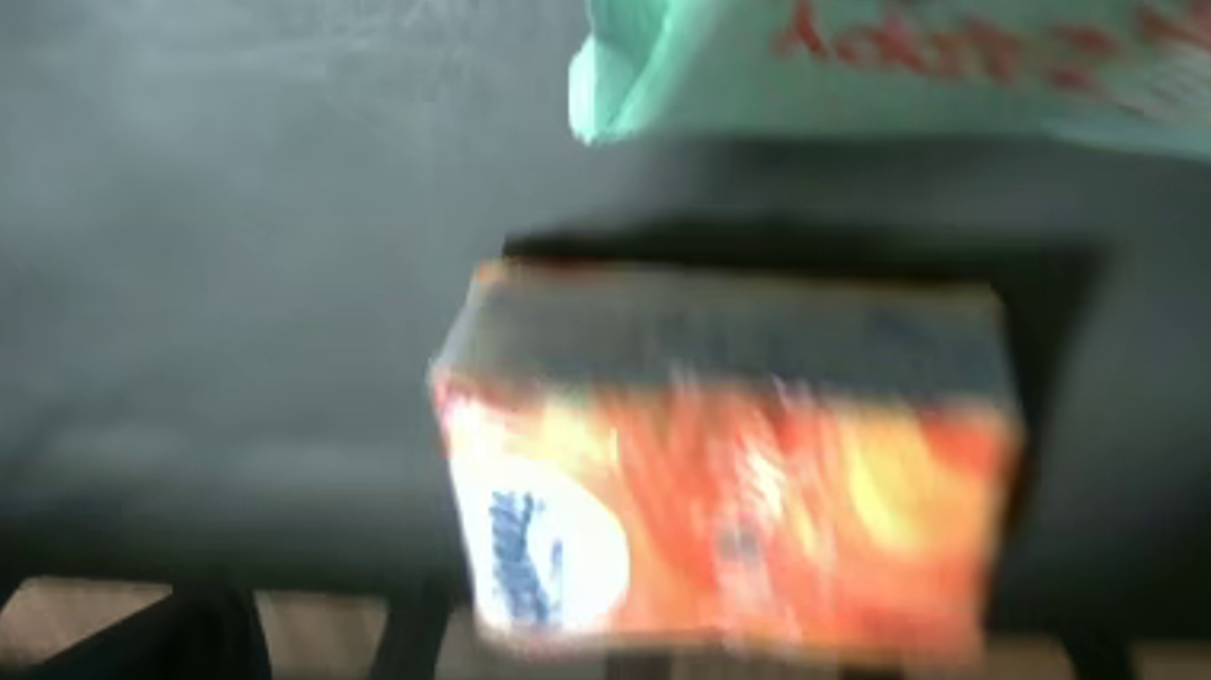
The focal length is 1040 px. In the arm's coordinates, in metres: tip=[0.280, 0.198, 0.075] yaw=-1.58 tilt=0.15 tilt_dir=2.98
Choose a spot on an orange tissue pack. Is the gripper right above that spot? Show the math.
Orange tissue pack: pixel (730, 438)
Going straight down, the gripper lands at: (742, 357)
Error right in the picture ≈ -0.001 m
Error up in the picture ≈ -0.008 m
Picture right, in the arm's axes = (cos(yaw), sin(yaw)) = (cos(-1.58), sin(-1.58)) = (-0.009, -1.000)
Picture up, in the arm's axes = (-sin(yaw), cos(yaw)) = (1.000, -0.009)
Move = error right × picture right + error up × picture up = -0.001 × (-0.009, -1.000) + (-0.008) × (1.000, -0.009) = (-0.008, 0.001) m
Target = tip + move = (0.280, 0.198) + (-0.008, 0.001) = (0.272, 0.199) m
Length of the move = √((-0.008)² + 0.001²) = 0.008 m
Lined up (within 0.02 m)? 0.008 < 0.02, so yes
